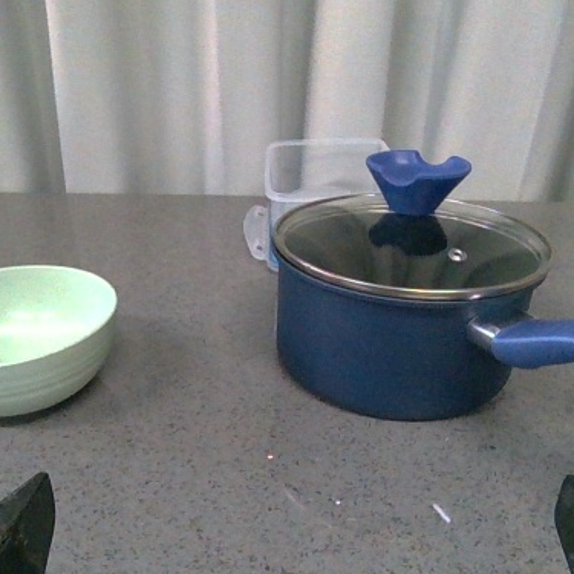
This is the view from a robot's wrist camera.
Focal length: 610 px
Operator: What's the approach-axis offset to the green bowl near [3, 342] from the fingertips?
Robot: Around 29.4cm forward.
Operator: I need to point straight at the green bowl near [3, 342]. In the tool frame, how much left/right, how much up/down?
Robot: It's 17.6cm left and 13.6cm down.
